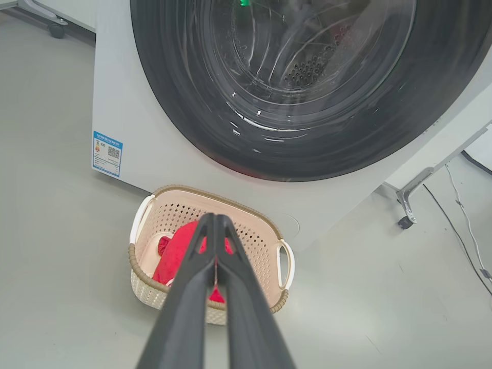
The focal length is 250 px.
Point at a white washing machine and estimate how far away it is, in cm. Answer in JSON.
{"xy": [267, 98], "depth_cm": 44.0}
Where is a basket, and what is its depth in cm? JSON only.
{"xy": [178, 204], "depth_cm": 51.0}
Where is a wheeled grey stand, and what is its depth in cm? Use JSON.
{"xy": [403, 192], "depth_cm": 109.5}
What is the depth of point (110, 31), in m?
0.388
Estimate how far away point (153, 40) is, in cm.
35.5
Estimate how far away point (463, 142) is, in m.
0.911
